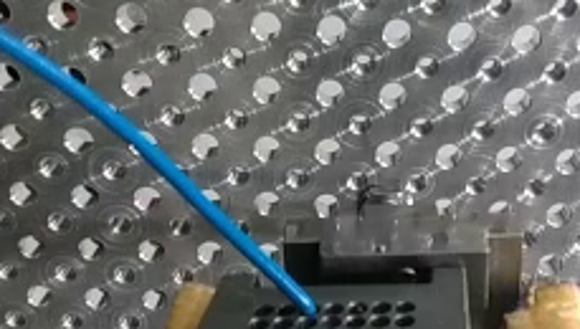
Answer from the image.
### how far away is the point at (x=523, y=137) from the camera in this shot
Around 25.5 cm.

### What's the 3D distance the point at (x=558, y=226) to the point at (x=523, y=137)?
Around 3.7 cm.

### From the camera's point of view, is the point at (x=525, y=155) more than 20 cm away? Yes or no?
Yes.

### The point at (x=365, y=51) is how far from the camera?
Around 24.8 cm.

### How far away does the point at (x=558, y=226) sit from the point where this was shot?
Around 26.5 cm.

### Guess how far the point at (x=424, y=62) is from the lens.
Around 25.0 cm.

